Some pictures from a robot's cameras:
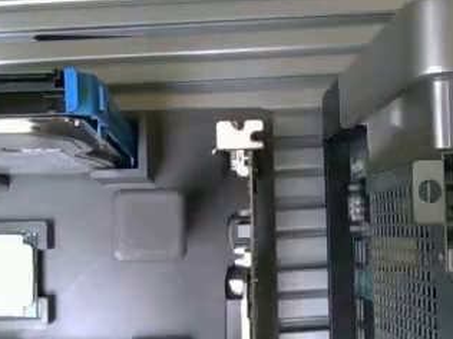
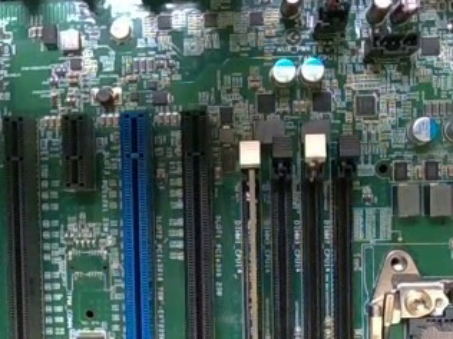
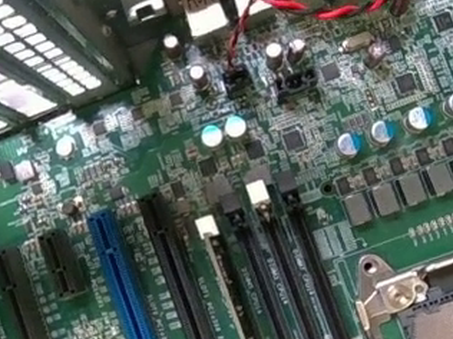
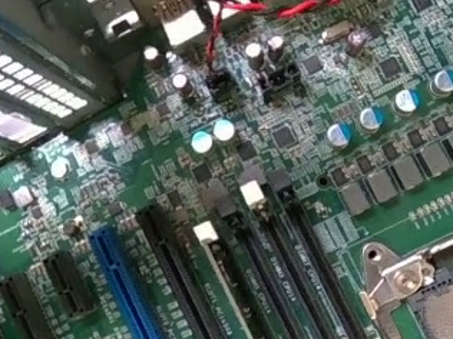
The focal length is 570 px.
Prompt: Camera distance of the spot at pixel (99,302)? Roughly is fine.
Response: Approx. 22cm.

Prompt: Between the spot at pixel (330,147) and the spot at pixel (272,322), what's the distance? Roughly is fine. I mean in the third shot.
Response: Approx. 7cm.

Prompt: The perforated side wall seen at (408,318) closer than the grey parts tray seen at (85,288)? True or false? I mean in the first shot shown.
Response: True.

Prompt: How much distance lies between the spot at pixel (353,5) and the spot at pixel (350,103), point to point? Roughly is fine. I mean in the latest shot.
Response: Approx. 4cm.

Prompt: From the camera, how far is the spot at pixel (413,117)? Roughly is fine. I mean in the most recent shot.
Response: Approx. 21cm.

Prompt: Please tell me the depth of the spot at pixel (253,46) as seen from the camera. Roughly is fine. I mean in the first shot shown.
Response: Approx. 38cm.

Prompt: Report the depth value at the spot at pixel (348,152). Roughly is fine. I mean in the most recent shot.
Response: Approx. 21cm.

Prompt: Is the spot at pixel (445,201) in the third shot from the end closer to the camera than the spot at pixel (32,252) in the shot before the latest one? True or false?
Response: True.

